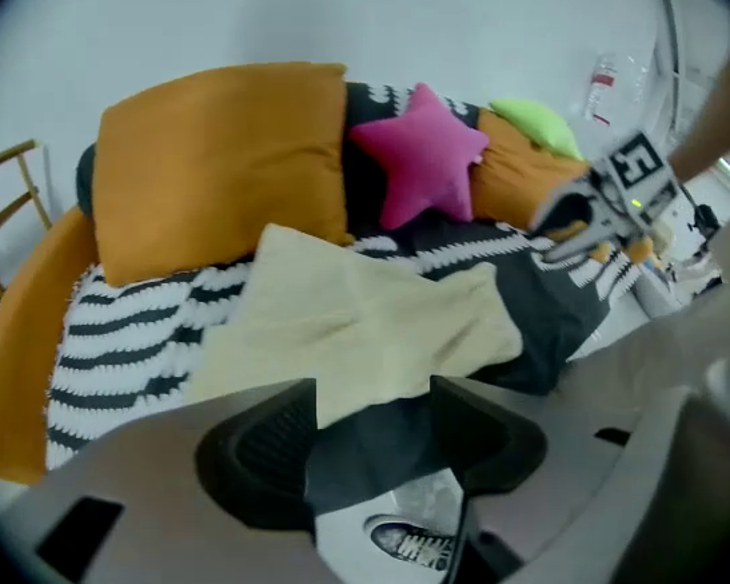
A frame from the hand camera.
**Question:** What's the straight distance from the spot at <327, 153> over to the spot at <513, 305>?
[A] 16.3 inches
[B] 9.6 inches
**Answer:** [A]

**Question:** Which object lies further away from the lens, the spot at <513, 305> or the spot at <291, 426>?
[A] the spot at <513, 305>
[B] the spot at <291, 426>
**Answer:** [A]

**Question:** Tell me the distance from the camera to the spot at <238, 294>.
[A] 18.5 inches
[B] 6.6 inches
[C] 11.0 inches
**Answer:** [C]

**Question:** Tell me the distance from the viewpoint to the spot at <494, 161>.
[A] 11.3 inches
[B] 16.5 inches
**Answer:** [B]

